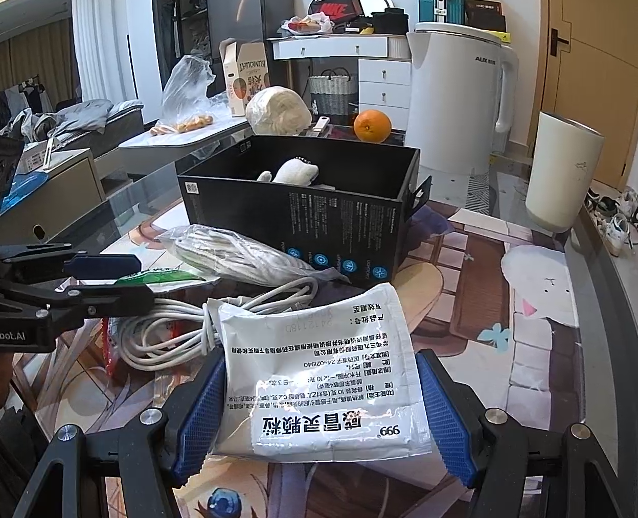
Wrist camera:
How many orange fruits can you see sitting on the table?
There is one orange fruit on the table.
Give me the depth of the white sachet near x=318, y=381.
106 mm.
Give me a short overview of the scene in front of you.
A white printed sachet sits between blue-padded gripper jaws above a table with a colourful cartoon-style cover. Behind it are bundled white cables, an open black box, an orange fruit, a large white kettle and a white tumbler. The room beyond has a white desk with drawers, a wooden door and some shoes on the floor.
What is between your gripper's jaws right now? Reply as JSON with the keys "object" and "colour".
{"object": "sachet", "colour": "white"}
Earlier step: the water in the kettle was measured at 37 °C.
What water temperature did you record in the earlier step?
The water was measured at 37 °C.
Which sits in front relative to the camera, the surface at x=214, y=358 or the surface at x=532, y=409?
The surface at x=214, y=358.
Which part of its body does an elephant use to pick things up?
An elephant picks things up with its trunk.
